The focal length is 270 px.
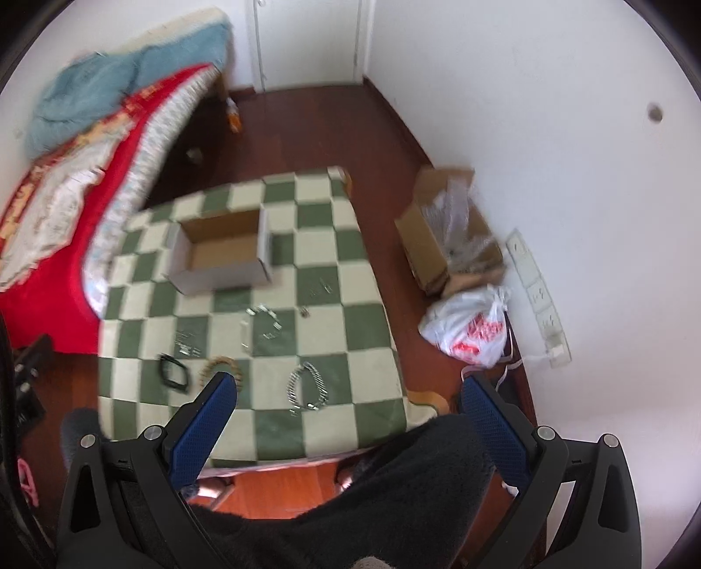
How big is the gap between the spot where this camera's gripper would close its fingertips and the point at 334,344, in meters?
0.275

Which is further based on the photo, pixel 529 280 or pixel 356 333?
pixel 529 280

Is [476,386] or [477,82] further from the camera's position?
[477,82]

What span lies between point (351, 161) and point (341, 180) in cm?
80.0

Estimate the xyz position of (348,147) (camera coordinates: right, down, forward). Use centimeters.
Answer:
(-0.3, -81.1, 129.5)

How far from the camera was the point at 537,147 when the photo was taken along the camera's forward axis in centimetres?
52.3

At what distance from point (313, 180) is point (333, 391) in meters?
0.435

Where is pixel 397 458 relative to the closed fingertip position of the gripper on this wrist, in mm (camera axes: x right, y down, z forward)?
(61, 168, 166)

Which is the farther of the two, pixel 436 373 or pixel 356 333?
pixel 436 373

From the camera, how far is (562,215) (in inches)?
20.28

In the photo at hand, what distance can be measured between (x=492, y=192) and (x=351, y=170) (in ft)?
2.259

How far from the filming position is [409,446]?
31.7cm

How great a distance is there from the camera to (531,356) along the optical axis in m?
0.706

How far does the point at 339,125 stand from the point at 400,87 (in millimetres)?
457

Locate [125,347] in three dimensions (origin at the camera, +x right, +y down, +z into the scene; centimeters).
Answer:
(-41.1, 9.1, 36.6)

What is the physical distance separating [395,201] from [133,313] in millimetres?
1063

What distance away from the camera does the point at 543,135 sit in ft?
1.595

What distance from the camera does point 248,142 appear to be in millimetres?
1297

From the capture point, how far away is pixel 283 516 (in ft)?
1.925

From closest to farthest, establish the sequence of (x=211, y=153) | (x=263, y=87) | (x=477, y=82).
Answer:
(x=477, y=82)
(x=211, y=153)
(x=263, y=87)

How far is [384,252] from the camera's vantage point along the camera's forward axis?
1001 millimetres

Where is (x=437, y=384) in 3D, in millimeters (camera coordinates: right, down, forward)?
(282, 277, 798)

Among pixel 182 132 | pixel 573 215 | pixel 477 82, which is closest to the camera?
pixel 573 215

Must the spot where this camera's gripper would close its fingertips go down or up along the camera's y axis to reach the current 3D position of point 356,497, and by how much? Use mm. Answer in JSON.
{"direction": "down", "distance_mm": 203}

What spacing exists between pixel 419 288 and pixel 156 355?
82.9cm

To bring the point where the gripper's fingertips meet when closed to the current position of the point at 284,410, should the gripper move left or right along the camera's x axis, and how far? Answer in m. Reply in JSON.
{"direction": "left", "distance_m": 0.093}

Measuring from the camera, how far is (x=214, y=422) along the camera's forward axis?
83 millimetres
